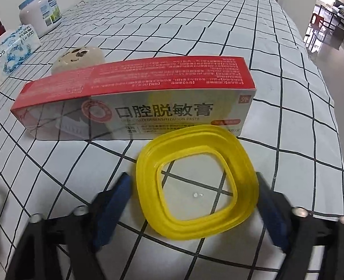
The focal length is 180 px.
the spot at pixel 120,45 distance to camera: 0.24m
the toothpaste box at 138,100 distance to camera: 0.11m
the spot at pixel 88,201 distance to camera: 0.12m
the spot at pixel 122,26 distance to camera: 0.29m
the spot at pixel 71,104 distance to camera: 0.11m
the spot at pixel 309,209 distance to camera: 0.10m
